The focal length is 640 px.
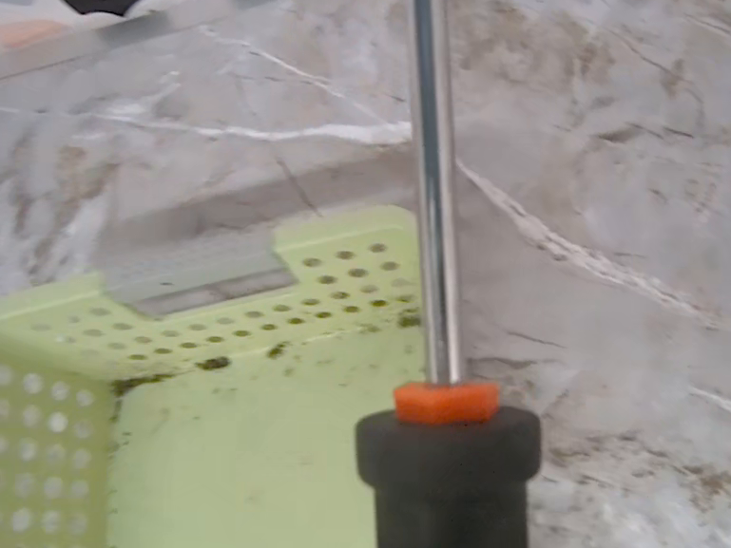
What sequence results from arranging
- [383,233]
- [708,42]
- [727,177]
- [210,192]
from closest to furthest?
[383,233] → [727,177] → [708,42] → [210,192]

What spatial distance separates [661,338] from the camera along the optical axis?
11.33 inches

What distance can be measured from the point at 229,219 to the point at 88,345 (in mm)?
103

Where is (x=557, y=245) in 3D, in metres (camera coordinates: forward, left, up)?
(0.322, -0.101, 0.013)

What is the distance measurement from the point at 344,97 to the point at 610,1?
163mm

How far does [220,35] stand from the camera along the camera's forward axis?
44.8 cm

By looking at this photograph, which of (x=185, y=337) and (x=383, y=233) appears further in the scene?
(x=185, y=337)

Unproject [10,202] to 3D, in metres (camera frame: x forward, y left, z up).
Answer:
(0.451, 0.218, 0.038)

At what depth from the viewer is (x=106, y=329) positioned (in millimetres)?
321

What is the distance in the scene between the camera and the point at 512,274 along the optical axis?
324mm

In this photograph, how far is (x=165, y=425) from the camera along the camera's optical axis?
0.354 m

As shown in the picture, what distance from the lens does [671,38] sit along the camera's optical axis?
0.344 metres

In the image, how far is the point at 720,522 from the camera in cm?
25.1

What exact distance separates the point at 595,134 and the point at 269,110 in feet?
0.641

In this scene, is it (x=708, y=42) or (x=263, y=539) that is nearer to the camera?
(x=263, y=539)

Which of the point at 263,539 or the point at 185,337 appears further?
the point at 185,337

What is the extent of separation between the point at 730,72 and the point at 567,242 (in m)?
0.124

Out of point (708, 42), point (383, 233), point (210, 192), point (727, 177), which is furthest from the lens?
point (210, 192)

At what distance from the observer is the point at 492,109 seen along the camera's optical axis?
36.4cm

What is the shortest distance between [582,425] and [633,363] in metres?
0.038

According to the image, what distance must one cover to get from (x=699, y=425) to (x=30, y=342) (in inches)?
12.26

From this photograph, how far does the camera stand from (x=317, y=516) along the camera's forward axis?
1.015 ft

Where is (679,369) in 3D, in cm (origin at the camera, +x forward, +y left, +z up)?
(28.0, -14.9, -4.2)
